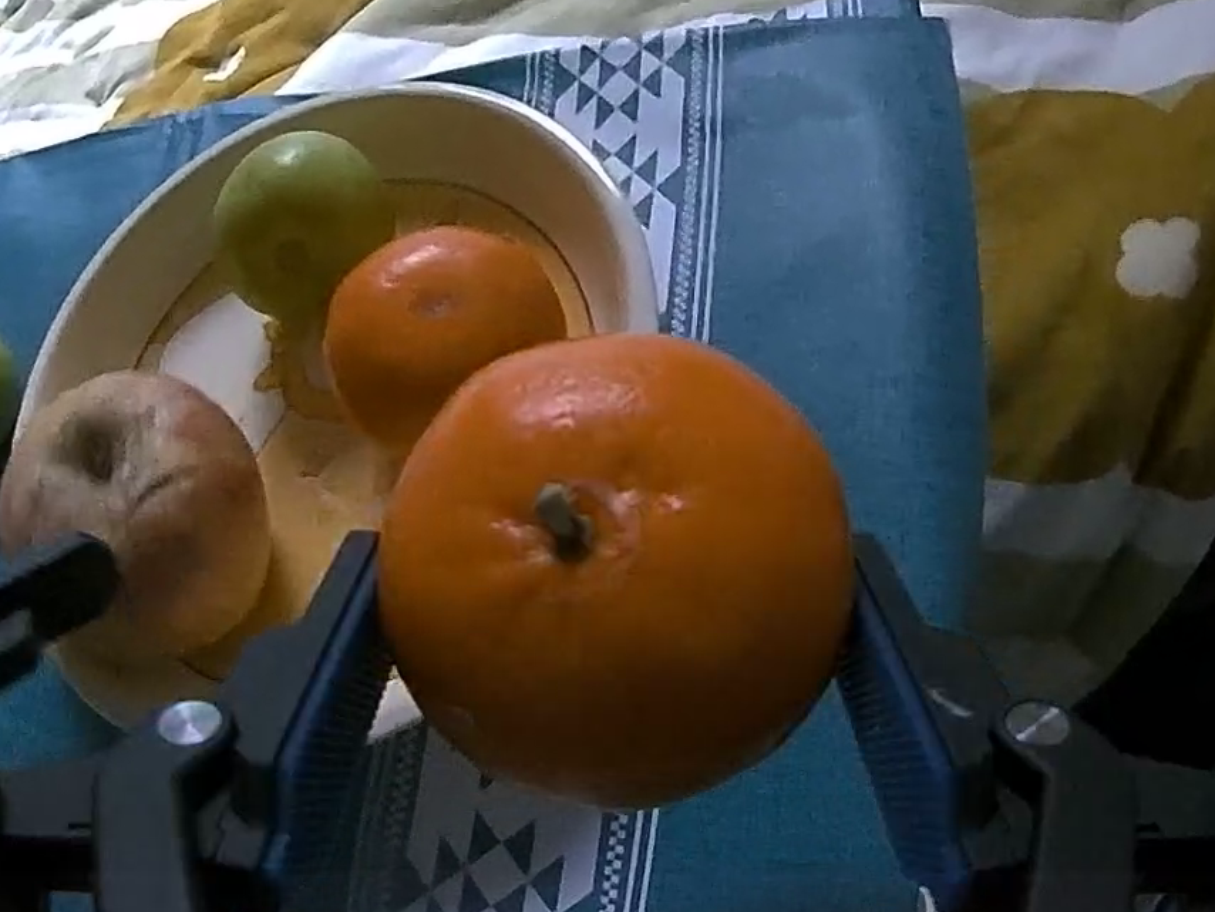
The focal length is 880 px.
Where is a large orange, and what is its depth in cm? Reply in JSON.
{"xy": [615, 529], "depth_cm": 8.7}
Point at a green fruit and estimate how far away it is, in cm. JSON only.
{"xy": [306, 209], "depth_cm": 22.1}
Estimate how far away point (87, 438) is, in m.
0.18
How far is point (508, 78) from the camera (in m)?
0.30
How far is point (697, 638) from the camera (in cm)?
8.4
